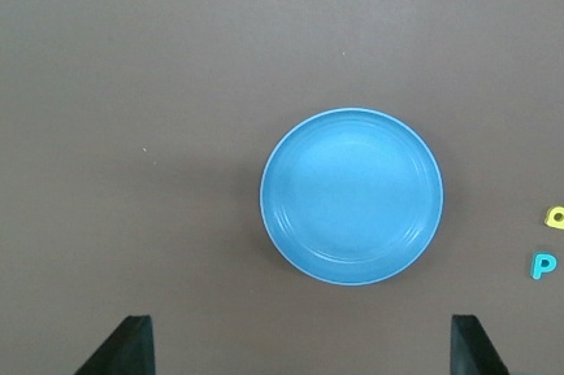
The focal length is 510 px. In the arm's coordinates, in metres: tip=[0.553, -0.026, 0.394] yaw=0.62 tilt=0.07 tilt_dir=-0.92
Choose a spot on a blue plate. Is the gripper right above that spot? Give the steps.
Blue plate: at (352, 190)
Going straight down, the gripper lands at: (325, 138)
Offset right in the image: about 0.029 m
Offset up in the image: about -0.059 m
Image right, in the arm's axes = (cos(yaw), sin(yaw)) = (cos(0.62), sin(0.62)) = (0.814, 0.581)
Image up, in the arm's axes = (-sin(yaw), cos(yaw)) = (-0.581, 0.814)
Move = offset right * image right + offset up * image up = 0.029 * (0.814, 0.581) + (-0.059) * (-0.581, 0.814) = (0.058, -0.031) m
Target = tip + move = (0.553, -0.026) + (0.058, -0.031) = (0.611, -0.057) m
Length of the move = sqrt(0.058^2 + (-0.031)^2) = 0.066 m
Lined up (within 0.02 m)? 0.066 >= 0.02, so no
